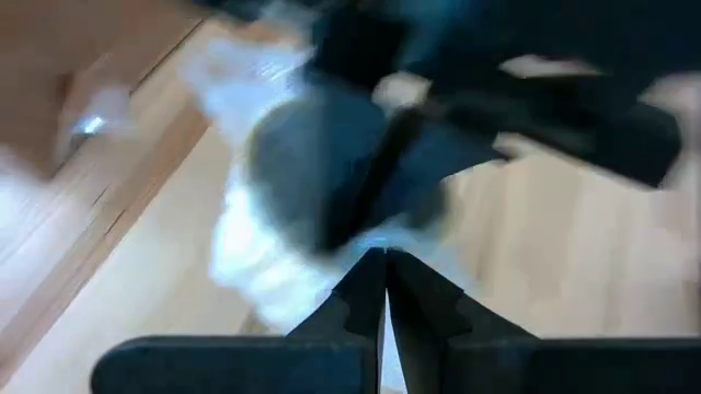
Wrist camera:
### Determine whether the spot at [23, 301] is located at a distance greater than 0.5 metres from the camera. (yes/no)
No.

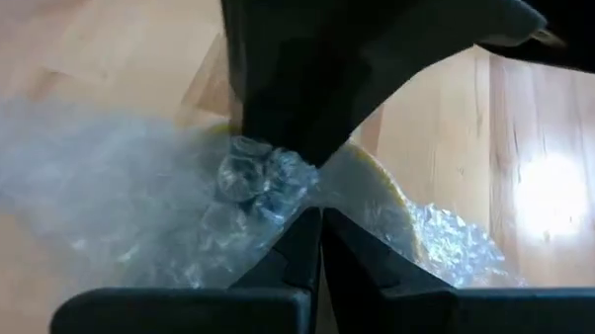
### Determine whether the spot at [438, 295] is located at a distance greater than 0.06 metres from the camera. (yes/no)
No.

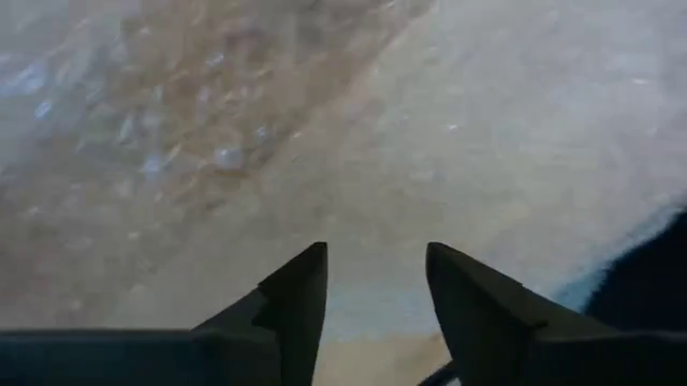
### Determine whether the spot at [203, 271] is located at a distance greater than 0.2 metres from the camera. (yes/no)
No.

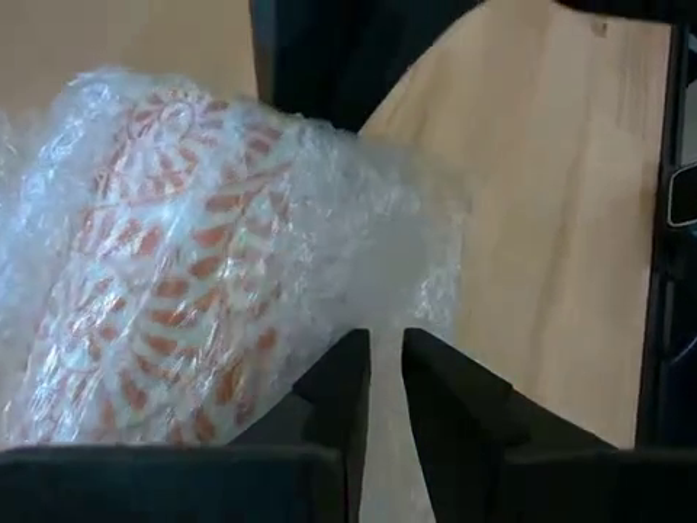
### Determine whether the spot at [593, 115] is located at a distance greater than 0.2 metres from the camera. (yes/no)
Yes.

